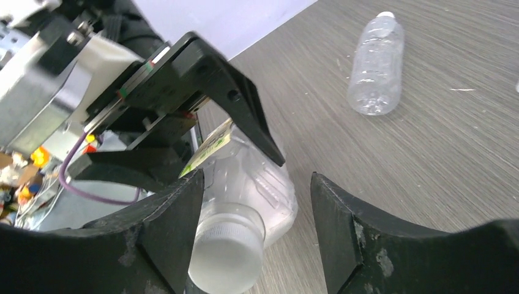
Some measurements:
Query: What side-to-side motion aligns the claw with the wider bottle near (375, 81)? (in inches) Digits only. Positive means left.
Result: -5.6
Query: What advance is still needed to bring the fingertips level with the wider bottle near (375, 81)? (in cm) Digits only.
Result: 18.4
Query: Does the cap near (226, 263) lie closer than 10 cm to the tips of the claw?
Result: yep
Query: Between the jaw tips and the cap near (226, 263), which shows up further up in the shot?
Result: the jaw tips
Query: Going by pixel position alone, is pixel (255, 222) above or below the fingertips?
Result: below
